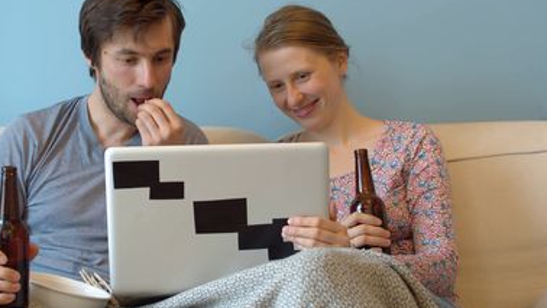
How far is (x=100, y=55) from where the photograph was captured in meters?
1.74

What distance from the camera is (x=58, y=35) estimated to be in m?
2.24

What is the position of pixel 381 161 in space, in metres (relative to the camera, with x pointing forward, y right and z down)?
(1.83, 0.22, 0.01)

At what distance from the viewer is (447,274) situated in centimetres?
164

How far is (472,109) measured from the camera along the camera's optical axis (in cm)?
228

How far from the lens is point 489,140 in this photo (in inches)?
78.7

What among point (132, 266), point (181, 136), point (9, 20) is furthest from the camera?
point (9, 20)

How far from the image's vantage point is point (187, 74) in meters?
2.25

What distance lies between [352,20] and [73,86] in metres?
0.72

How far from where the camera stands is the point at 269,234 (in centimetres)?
140

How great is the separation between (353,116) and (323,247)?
691 millimetres

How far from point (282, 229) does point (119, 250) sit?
10.1 inches

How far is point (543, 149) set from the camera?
197 centimetres

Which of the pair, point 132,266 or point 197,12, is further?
point 197,12

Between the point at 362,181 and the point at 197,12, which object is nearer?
the point at 362,181

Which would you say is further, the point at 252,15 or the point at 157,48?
the point at 252,15

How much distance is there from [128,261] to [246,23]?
102 centimetres

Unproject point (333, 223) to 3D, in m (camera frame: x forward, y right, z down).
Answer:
(1.42, 0.09, 0.11)

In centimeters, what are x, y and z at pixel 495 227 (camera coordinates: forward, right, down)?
(193, 47, 16)

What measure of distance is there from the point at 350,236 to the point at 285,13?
1.92ft

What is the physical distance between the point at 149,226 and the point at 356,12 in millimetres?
1092

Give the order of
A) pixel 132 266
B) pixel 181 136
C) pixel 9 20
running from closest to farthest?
pixel 132 266, pixel 181 136, pixel 9 20

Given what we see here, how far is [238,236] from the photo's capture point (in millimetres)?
1380
